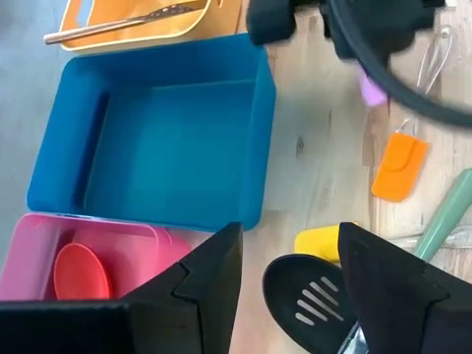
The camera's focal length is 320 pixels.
If the pale green handle is the target, is a rightward correction in the camera view the wrong move?

no

Should a planner that only sees the left half of the picture be able to grasp the pale green handle?

no

